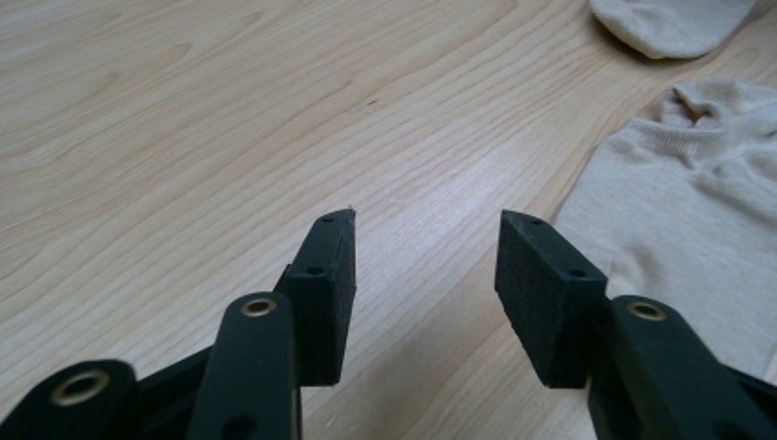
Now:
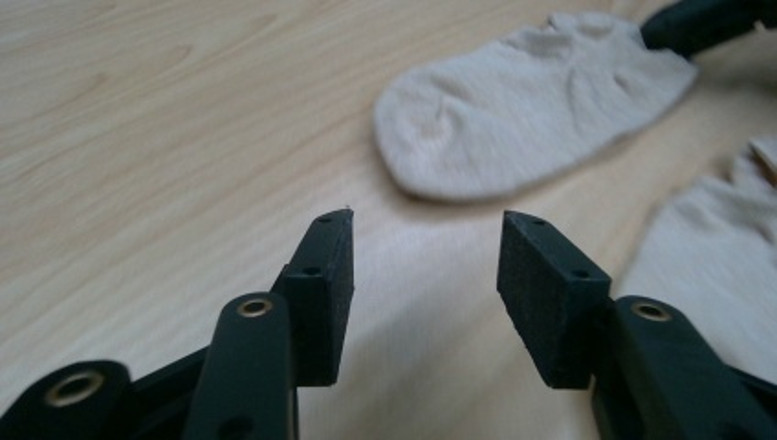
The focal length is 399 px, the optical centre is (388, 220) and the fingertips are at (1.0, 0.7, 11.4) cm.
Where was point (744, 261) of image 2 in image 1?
[667, 182]
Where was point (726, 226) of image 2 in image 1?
[653, 156]
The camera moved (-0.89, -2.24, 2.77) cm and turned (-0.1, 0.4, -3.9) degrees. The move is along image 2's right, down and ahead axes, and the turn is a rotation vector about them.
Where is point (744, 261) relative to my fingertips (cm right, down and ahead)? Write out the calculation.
Same point in image 1: (667, 182)
Lens distortion: small
With the camera's turn undone = (667, 182) rotated by (0.1, -0.4, 3.9) degrees = (665, 200)
Shift in x = 665 - 744 = -79 px
Pixels from centre = 665 - 388 = 277 px
Depth = (focal length · move right - pixels from centre · move ahead) / shift = (399 · (-0.89) - 277 · 2.77) / (-79) = (-355.11 - 767.29) / (-79) = -1122.4 / (-79) = 14.2 cm
Right of the camera = (x - centre x) · depth / focal length = (744 - 388) · 14.2 / 399 = 12.7 cm
Down from the camera = (y - centre y) · depth / focal length = (261 - 220) · 14.2 / 399 = 1.5 cm
From the fingertips = (right, down, depth) - fingertips = (12.7, 1.5, 14.2) - (1.0, 0.7, 11.4) = (11.7, 0.8, 2.8) cm
If I closed now, would that point be between the fingertips? no
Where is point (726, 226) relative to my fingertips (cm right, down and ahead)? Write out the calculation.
Same point in image 1: (653, 156)
Lens distortion: small
With the camera's turn undone = (653, 156) rotated by (0.1, -0.4, 3.9) degrees = (653, 174)
Shift in x = 653 - 726 = -73 px
Pixels from centre = 653 - 388 = 265 px
Depth = (focal length · move right - pixels from centre · move ahead) / shift = (399 · (-0.89) - 265 · 2.77) / (-73) = (-355.11 - 734.05) / (-73) = -1089.16 / (-73) = 14.9 cm
Right of the camera ≈ 12.8 cm
Down from the camera ≈ 0.2 cm
From the fingertips = (right, down, depth) - fingertips = (12.8, 0.2, 14.9) - (1.0, 0.7, 11.4) = (11.8, -0.5, 3.5) cm
If I closed now, would that point be between the fingertips? no
